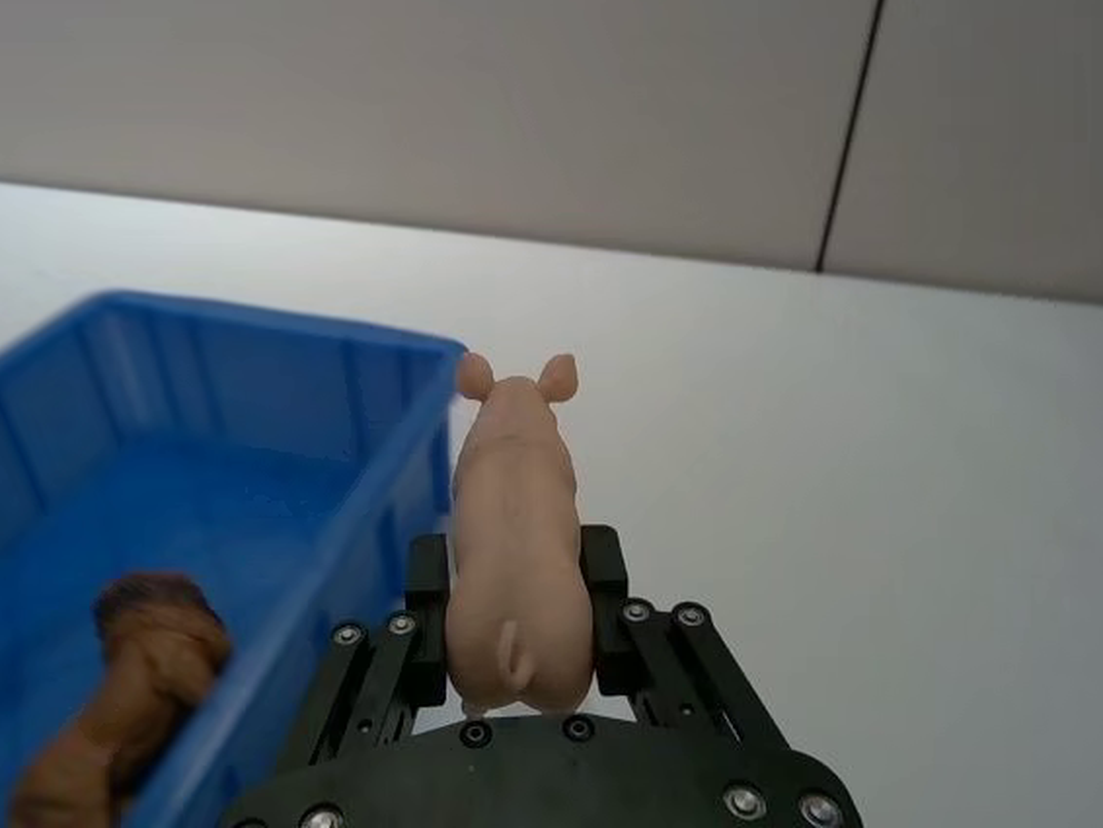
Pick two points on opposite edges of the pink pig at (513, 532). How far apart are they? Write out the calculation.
Physical size ≈ 2.7 cm
Edges: (453, 532), (579, 532)
Size in pixels = 579 - 453 = 126 px
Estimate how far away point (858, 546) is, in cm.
30.3
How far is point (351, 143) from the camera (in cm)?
54.9
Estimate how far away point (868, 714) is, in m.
0.243
